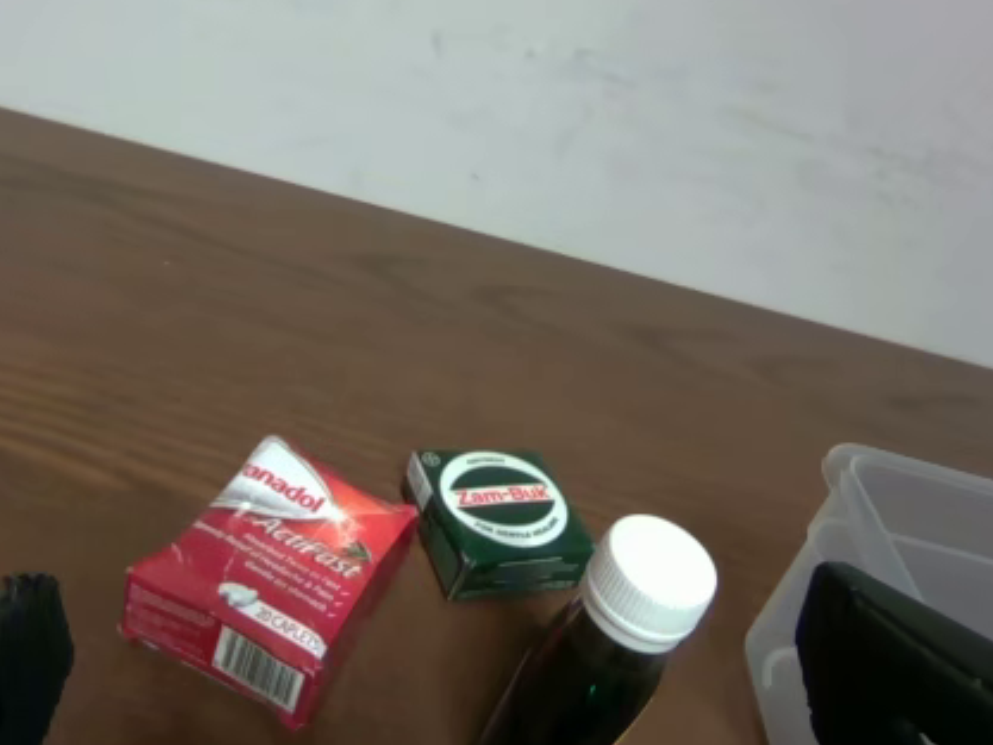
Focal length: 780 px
Looking through the camera, which side of the red packet at (272, 579) does the white cap at (653, 579) sit on, right or left?
A. left B. right
B. right
Is the right half of the image free of the red packet at (272, 579)?
A. no B. yes
B. yes
Would a person facing the camera need to reach to their right to get the white cap at (653, 579)?
A. yes B. no
B. no
